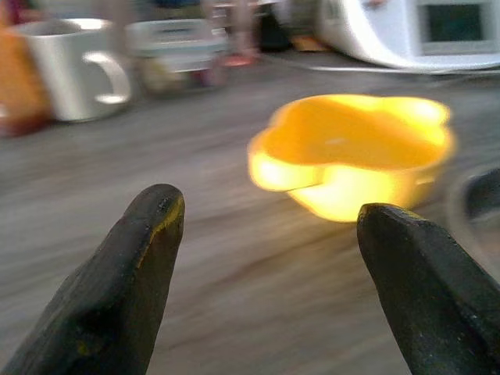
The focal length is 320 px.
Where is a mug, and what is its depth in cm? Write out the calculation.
Position in the image: (86, 78)
Edges: (41, 77), (116, 54)
Size in the image = sqrt((116 - 41)**2 + (77 - 54)**2) = 78 px
Physical size ~ 7.1 cm
Distance = focal length * physical size / size in the image = 320 * 7.1 / 78 = 29.1 cm
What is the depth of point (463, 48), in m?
0.406
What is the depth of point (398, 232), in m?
0.078
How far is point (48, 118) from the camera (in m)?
0.312
